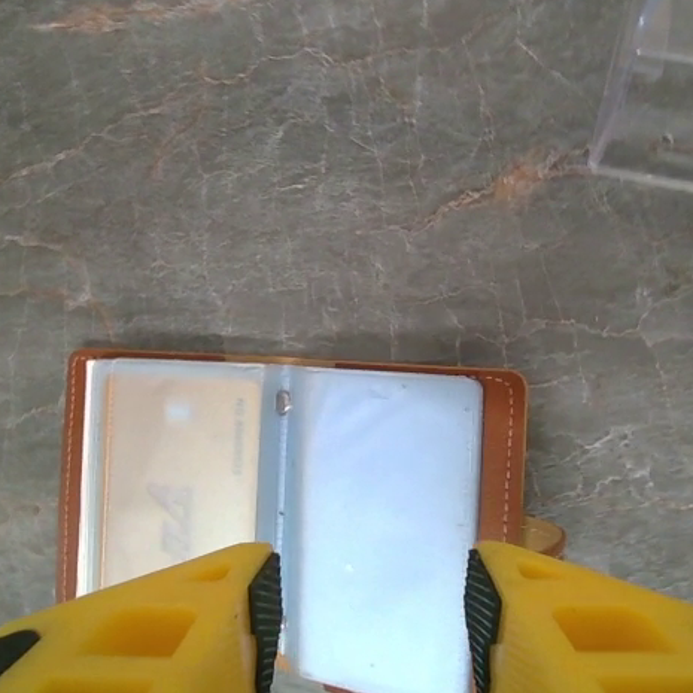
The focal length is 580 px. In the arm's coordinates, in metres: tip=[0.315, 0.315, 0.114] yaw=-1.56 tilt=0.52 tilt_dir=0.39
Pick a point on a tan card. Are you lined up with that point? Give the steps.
Tan card: pixel (172, 473)
Going straight down, the gripper lands at: (427, 478)
Offset right in the image: about -0.084 m
Offset up in the image: about -0.003 m
Image right, in the arm's axes = (cos(yaw), sin(yaw)) = (cos(-1.56), sin(-1.56)) = (0.011, -1.000)
Image up, in the arm's axes = (-sin(yaw), cos(yaw)) = (1.000, 0.011)
Move = offset right * image right + offset up * image up = -0.084 * (0.011, -1.000) + (-0.003) * (1.000, 0.011) = (-0.004, 0.084) m
Goal = tip + move = (0.315, 0.315) + (-0.004, 0.084) = (0.311, 0.399) m
Length of the move = sqrt((-0.004)^2 + 0.084^2) = 0.084 m
Lined up (within 0.02 m)? 0.084 >= 0.02, so no
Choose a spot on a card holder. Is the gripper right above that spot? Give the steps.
Card holder: pixel (380, 488)
Going straight down, the gripper lands at: (427, 478)
Offset right in the image: about -0.014 m
Offset up in the image: about -0.004 m
Image right, in the arm's axes = (cos(yaw), sin(yaw)) = (cos(-1.56), sin(-1.56)) = (0.011, -1.000)
Image up, in the arm's axes = (-sin(yaw), cos(yaw)) = (1.000, 0.011)
Move = offset right * image right + offset up * image up = -0.014 * (0.011, -1.000) + (-0.004) * (1.000, 0.011) = (-0.004, 0.014) m
Goal = tip + move = (0.315, 0.315) + (-0.004, 0.014) = (0.311, 0.329) m
Length of the move = sqrt((-0.004)^2 + 0.014^2) = 0.015 m
Lined up (within 0.02 m)? 0.015 < 0.02, so yes
